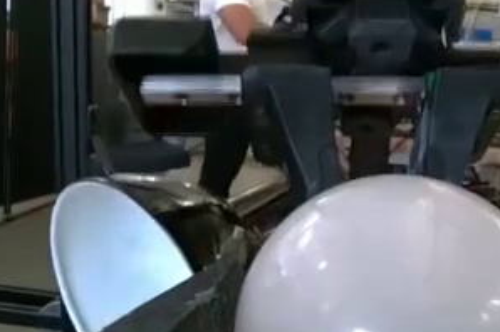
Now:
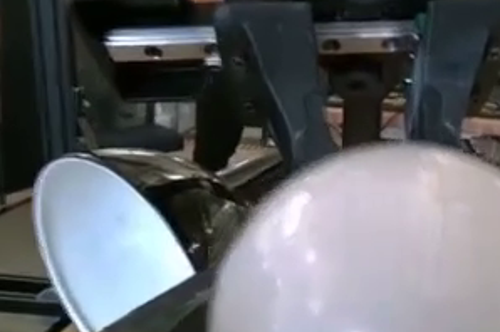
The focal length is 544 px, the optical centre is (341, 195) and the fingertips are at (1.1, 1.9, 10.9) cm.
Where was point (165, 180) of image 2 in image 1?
[177, 206]
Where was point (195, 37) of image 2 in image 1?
[220, 85]
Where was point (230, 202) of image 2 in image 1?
[239, 227]
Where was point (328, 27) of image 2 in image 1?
[343, 81]
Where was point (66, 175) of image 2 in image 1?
[83, 198]
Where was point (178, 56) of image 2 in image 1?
[204, 100]
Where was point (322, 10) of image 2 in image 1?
[339, 66]
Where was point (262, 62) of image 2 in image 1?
[283, 116]
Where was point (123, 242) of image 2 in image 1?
[134, 263]
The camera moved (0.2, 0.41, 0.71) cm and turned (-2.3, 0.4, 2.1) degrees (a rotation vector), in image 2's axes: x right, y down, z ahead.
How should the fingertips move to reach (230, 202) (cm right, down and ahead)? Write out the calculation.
Match in image 1: (239, 227)
Lens distortion: small
Without the rotation = (239, 227) rotated by (2.3, -0.4, -2.1) degrees = (236, 209)
Parallax in y = 209 - 202 = 7 px, too small to triangulate
Estimated depth ≈ 26.7 cm
Right of the camera = (x - centre x) * depth / focal length = (230 - 341) * 26.7 / 544 = -5.4 cm
Down from the camera = (y - centre y) * depth / focal length = (202 - 195) * 26.7 / 544 = 0.3 cm
From the fingertips = (right, down, depth) - fingertips = (-5.4, 0.3, 26.7) - (1.1, 1.9, 10.9) = (-6.5, -1.6, 15.8) cm
Between the fingers? no
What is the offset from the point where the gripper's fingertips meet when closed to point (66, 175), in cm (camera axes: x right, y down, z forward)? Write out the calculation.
Match in image 1: (83, 198)
Lens distortion: small
Without the rotation = (83, 198) rotated by (2.3, -0.4, -2.1) degrees = (78, 186)
Parallax in x = 78 - 66 = 12 px
Pixels from centre = 78 - 341 = -263 px
Depth = (focal length * move right - pixels from centre * move ahead) / parallax = (544 * 0.2 - (-263) * 0.71) / 12 = (108.8 - (-186.73)) / 12 = 295.53 / 12 = 24.6 cm
Right of the camera = (x - centre x) * depth / focal length = (66 - 341) * 24.6 / 544 = -12.4 cm
Down from the camera = (y - centre y) * depth / focal length = (175 - 195) * 24.6 / 544 = -0.9 cm
From the fingertips = (right, down, depth) - fingertips = (-12.4, -0.9, 24.6) - (1.1, 1.9, 10.9) = (-13.5, -2.8, 13.7) cm
Between the fingers? no
